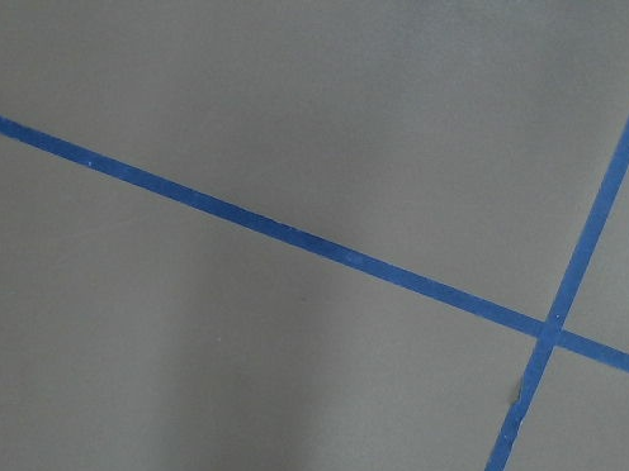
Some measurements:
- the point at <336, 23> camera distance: 0.345 m
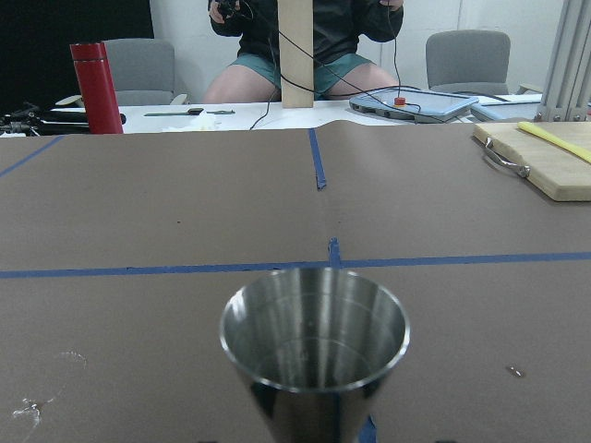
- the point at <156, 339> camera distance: 0.276 m
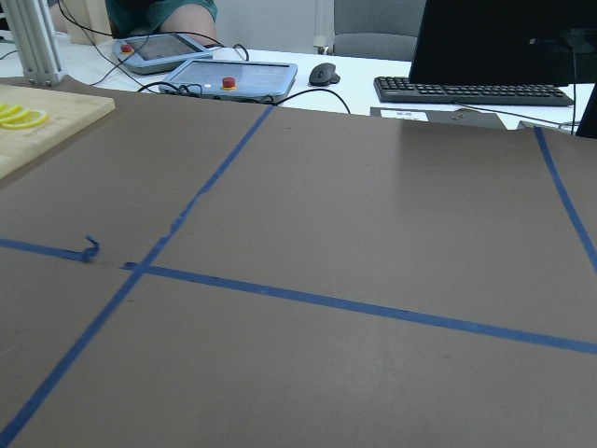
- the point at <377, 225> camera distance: 0.445 m
